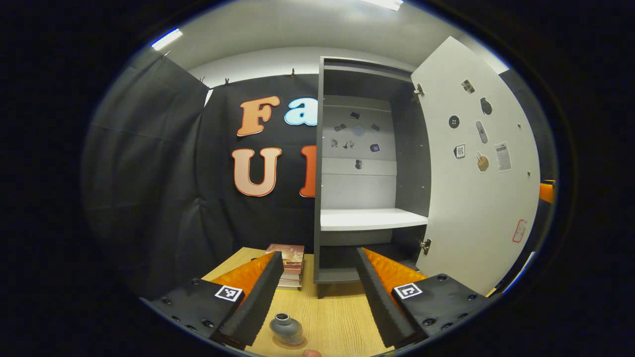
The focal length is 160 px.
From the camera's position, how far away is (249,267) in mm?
104

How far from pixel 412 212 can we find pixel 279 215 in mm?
635

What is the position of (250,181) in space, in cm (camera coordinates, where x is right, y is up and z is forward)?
(-38.3, -0.1, 82.1)

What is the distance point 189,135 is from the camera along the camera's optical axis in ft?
2.37

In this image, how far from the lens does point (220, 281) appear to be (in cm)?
7.4

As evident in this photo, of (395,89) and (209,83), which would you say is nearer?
(395,89)

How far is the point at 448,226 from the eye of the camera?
280 millimetres

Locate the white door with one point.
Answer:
(476, 189)

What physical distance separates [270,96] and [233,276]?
1.06 meters

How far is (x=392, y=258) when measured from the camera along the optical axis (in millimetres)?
467

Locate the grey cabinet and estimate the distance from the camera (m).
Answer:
(366, 173), 0.626 m

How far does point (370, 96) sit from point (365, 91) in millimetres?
70

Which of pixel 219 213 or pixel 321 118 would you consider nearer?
pixel 321 118

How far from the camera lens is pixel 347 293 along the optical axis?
1.412 feet

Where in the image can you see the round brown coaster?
(300, 342)

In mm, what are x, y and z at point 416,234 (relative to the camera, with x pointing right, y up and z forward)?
(305, -190, 419)

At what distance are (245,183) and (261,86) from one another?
736 mm

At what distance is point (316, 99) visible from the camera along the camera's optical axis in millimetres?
872

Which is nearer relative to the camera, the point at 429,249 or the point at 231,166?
the point at 429,249

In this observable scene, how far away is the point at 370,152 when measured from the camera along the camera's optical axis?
63.5 centimetres
